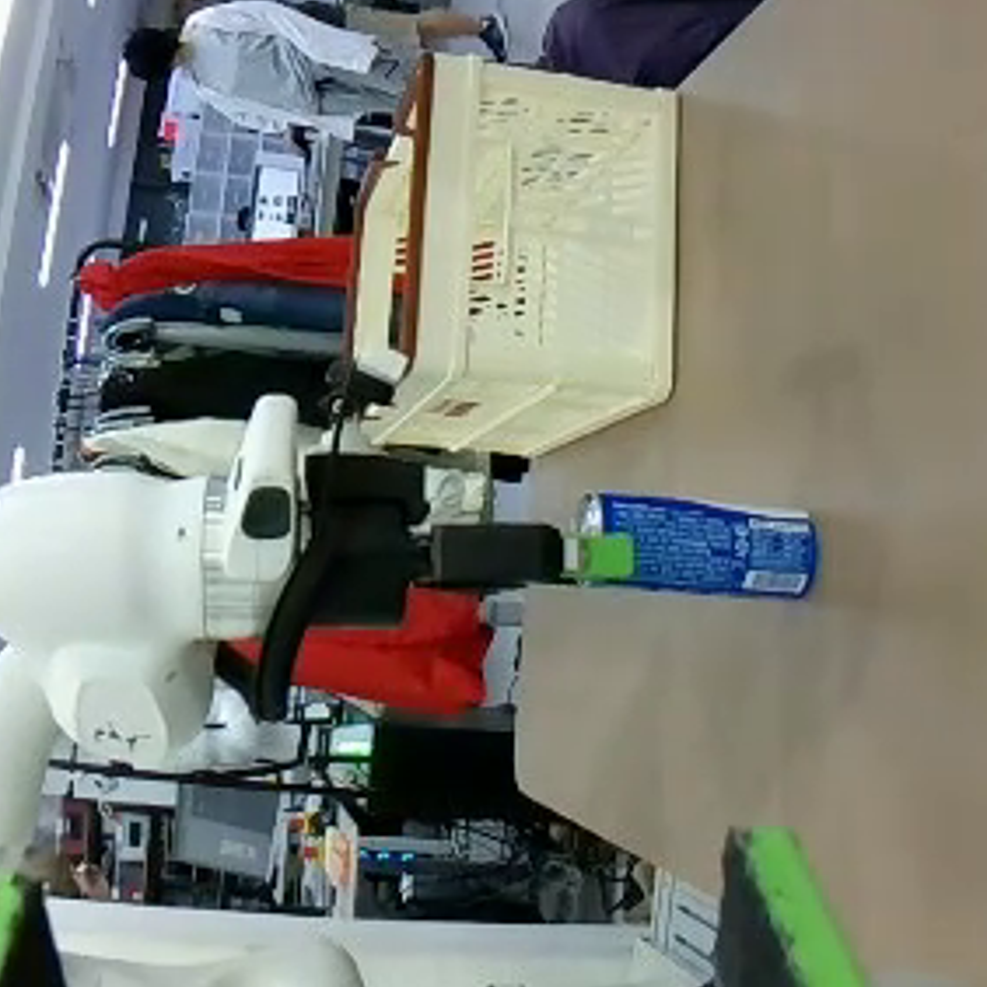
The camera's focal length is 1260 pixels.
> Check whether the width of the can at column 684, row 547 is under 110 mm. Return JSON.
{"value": true}
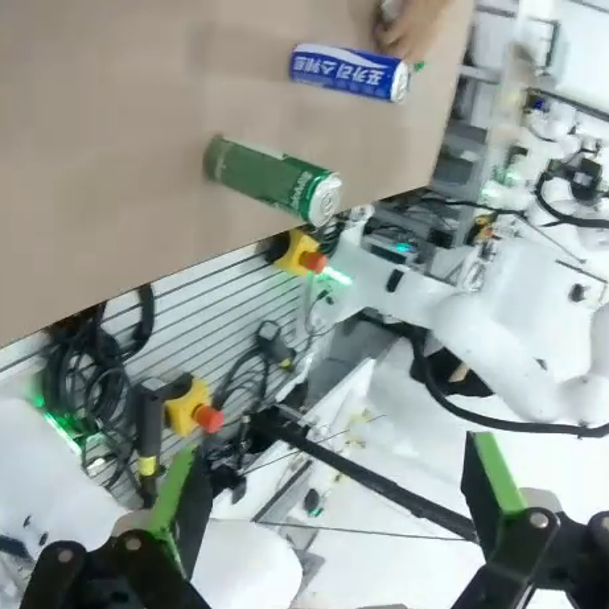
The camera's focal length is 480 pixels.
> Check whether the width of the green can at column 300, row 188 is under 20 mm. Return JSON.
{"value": false}
